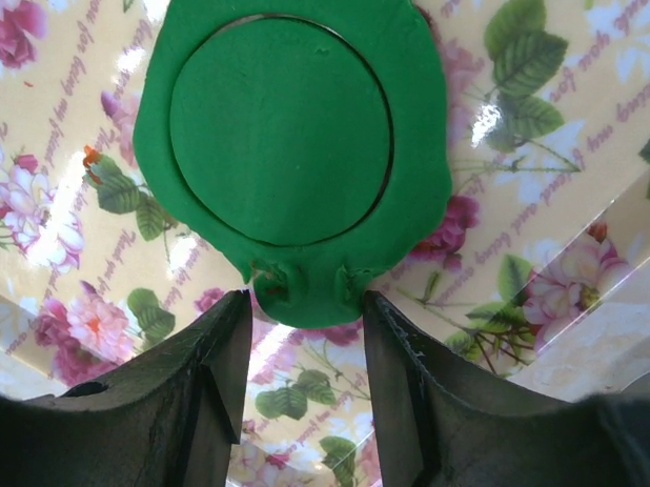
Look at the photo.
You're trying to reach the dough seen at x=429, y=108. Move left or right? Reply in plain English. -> Aligning the TCP with the dough seen at x=429, y=108 requires a shift to the right.
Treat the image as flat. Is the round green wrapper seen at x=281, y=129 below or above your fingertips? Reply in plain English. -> In the image, the round green wrapper seen at x=281, y=129 is above the fingertips.
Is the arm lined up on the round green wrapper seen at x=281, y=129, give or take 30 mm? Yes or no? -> No
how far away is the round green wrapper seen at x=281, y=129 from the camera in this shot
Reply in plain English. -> From where the picture was taken, the round green wrapper seen at x=281, y=129 is about 125 mm away.
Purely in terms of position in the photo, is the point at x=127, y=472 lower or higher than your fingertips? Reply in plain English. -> In the photo, the point at x=127, y=472 appears lower than the fingertips.
